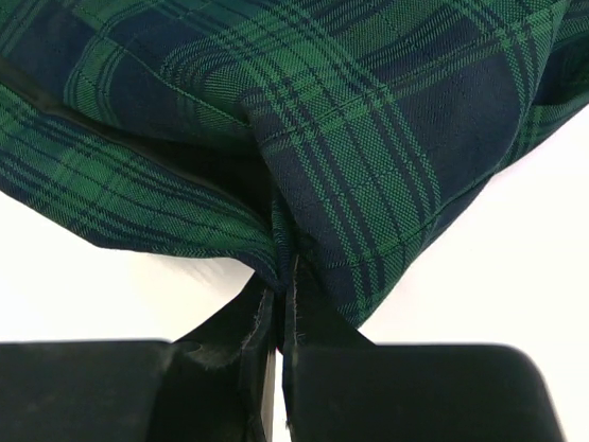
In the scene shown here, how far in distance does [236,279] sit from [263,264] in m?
0.120

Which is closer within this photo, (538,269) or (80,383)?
(80,383)

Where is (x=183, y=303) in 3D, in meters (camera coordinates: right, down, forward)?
(-0.066, 0.049, 0.249)

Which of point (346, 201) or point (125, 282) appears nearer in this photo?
point (346, 201)

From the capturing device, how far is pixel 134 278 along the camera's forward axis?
24.6cm

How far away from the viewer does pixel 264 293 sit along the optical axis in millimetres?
108

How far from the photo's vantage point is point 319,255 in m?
0.144

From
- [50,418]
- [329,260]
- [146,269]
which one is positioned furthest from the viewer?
[146,269]

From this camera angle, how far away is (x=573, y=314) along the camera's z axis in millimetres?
262

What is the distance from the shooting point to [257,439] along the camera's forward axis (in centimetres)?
6.9

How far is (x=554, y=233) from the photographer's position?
0.256 m

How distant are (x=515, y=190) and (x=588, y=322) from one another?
0.327ft

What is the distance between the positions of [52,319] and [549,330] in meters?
0.304

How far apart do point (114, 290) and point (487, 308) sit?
0.743 feet

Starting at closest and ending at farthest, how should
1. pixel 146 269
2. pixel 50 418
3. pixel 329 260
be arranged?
pixel 50 418
pixel 329 260
pixel 146 269

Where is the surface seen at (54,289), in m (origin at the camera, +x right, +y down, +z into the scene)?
(-0.140, 0.040, 0.245)

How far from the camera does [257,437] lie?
6.8 cm

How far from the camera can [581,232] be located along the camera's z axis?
256 millimetres

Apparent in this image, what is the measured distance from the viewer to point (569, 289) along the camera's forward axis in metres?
0.260

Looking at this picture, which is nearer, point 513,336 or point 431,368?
point 431,368

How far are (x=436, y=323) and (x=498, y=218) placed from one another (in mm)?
75

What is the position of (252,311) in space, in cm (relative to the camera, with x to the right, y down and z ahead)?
(-1.0, 2.0, 9.6)
